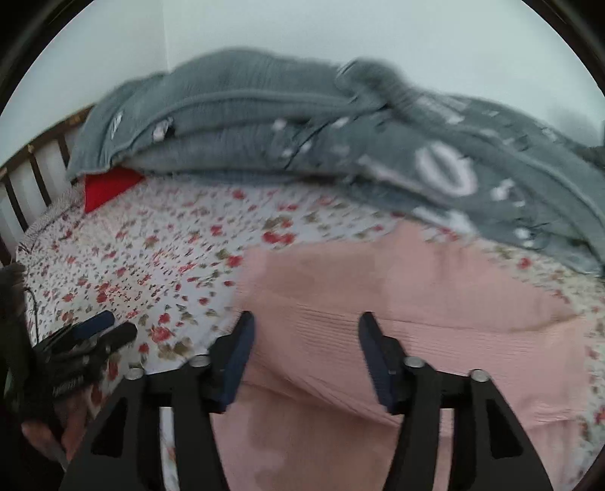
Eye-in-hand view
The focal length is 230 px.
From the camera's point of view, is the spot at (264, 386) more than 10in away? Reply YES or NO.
NO

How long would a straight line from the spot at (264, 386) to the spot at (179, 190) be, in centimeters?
47.4cm

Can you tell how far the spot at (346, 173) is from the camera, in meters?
0.342m

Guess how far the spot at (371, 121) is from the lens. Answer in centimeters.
29.0cm

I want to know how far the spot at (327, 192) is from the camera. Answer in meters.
0.390m

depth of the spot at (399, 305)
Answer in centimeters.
20.0cm

